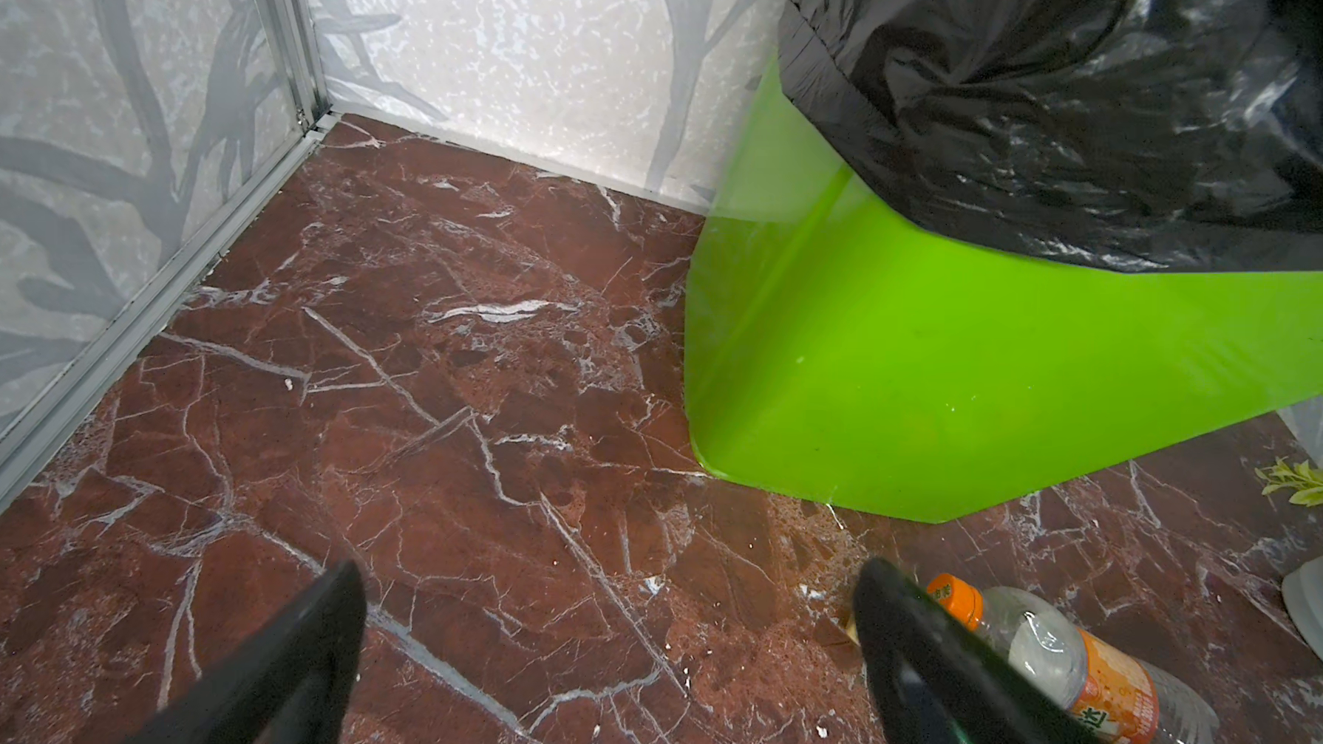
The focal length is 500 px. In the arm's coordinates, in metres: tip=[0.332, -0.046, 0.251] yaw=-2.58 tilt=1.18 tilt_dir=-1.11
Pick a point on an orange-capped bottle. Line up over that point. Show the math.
Orange-capped bottle: at (1143, 711)
Spot straight below the gripper: (505, 703)
Gap right in the image ~ 0.362 m
Gap up in the image ~ -0.007 m
Image right, in the arm's axes = (cos(yaw), sin(yaw)) = (cos(-2.58), sin(-2.58)) = (-0.846, -0.533)
Image up, in the arm's axes = (-sin(yaw), cos(yaw)) = (0.533, -0.846)
Move = gap right * image right + gap up * image up = 0.362 * (-0.846, -0.533) + (-0.007) * (0.533, -0.846) = (-0.310, -0.187) m
New position = tip + move = (0.332, -0.046) + (-0.310, -0.187) = (0.022, -0.233) m
Distance to move = sqrt((-0.310)**2 + (-0.187)**2) = 0.362 m
Lined up before the move (within 0.02 m)? 0.362 >= 0.02, so no
